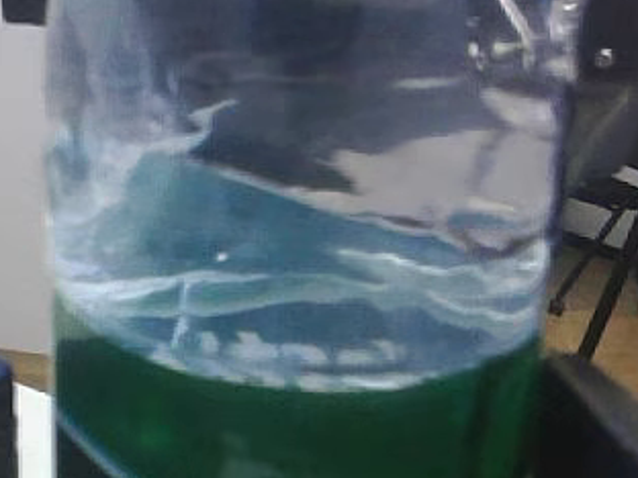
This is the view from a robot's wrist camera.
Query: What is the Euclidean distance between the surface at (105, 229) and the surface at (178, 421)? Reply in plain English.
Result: Straight line: 1.9 cm.
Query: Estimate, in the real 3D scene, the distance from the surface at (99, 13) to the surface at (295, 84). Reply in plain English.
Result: My estimate is 2.0 cm.
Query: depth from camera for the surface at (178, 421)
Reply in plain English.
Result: 9.1 cm or so.
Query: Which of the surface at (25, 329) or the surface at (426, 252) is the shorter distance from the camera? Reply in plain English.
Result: The surface at (426, 252) is closest.
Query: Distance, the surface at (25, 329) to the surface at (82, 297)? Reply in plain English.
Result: roughly 207.1 cm
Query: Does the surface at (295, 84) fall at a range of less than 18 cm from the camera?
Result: Yes.
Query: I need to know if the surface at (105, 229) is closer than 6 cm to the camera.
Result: No.
